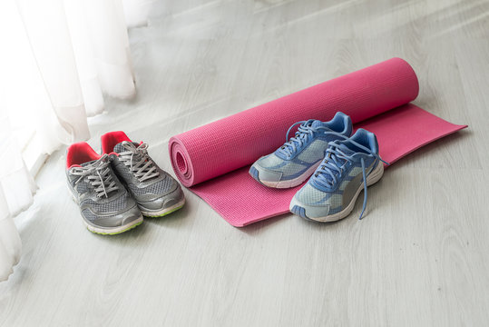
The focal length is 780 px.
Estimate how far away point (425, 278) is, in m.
1.451
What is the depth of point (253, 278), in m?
1.486
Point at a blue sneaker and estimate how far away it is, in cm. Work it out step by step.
Position in the image: (300, 153)
Opposite edges: (259, 182), (348, 116)
Size in pixels = sqrt((348 - 259)^2 + (182 - 116)^2) = 111 px
Physical size: about 23.3 cm
Distance = focal length * physical size / size in pixels = 780 * 23.3 / 111 = 163.7 cm
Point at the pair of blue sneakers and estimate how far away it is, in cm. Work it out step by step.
Position in the image: (324, 168)
Opposite edges: (253, 177), (386, 163)
Size in pixels = sqrt((386 - 253)^2 + (177 - 163)^2) = 134 px
Physical size: about 27.6 cm
Distance = focal length * physical size / size in pixels = 780 * 27.6 / 134 = 160.7 cm
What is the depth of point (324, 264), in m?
1.496
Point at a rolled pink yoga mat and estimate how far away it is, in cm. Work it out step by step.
Position in the image: (269, 126)
Opposite edges: (180, 178), (416, 94)
Size in pixels = sqrt((416 - 180)^2 + (178 - 94)^2) = 251 px
Physical size: about 55.3 cm
Distance = focal length * physical size / size in pixels = 780 * 55.3 / 251 = 171.8 cm
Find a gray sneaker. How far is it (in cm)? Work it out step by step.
Position in the image: (99, 192)
Opposite edges: (71, 145), (123, 231)
Size in pixels = sqrt((123 - 71)^2 + (231 - 145)^2) = 100 px
Physical size: about 20.5 cm
Distance = focal length * physical size / size in pixels = 780 * 20.5 / 100 = 159.9 cm
